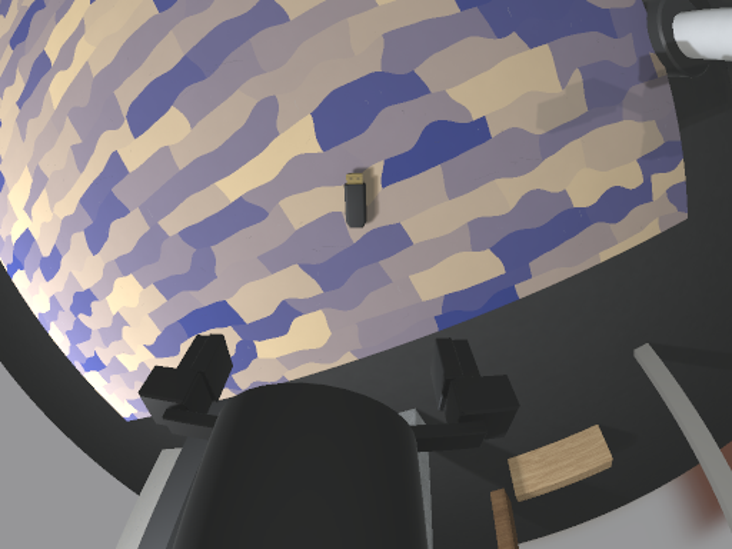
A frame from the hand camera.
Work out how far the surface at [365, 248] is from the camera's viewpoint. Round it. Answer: ~13 inches
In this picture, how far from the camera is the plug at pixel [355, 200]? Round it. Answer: ~11 inches
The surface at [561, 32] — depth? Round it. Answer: ~8 inches
